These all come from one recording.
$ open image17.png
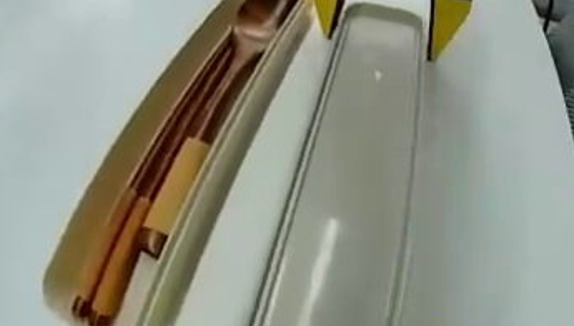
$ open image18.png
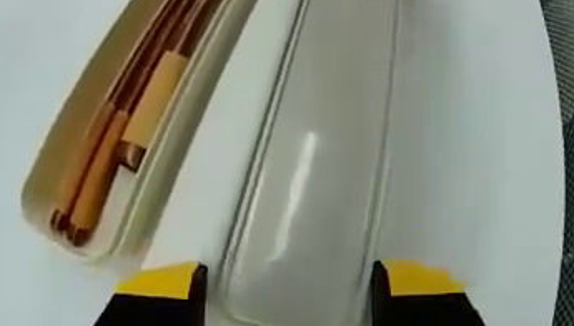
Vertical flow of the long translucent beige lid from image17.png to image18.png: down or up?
up
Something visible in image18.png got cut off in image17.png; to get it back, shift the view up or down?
down
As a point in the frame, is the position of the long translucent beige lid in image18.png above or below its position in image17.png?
above
